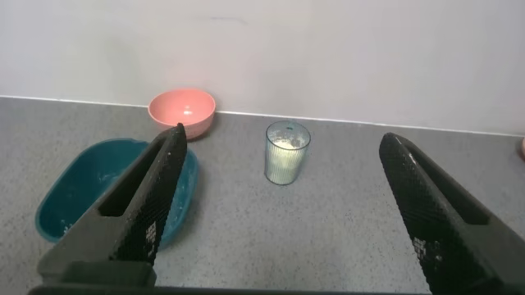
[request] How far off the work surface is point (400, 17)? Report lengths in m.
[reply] 0.273 metres
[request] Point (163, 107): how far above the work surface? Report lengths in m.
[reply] 0.053 metres
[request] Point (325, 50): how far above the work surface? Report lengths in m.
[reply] 0.191 metres
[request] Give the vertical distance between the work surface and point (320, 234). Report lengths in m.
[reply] 0.000 metres
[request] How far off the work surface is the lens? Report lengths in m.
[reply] 0.421 metres
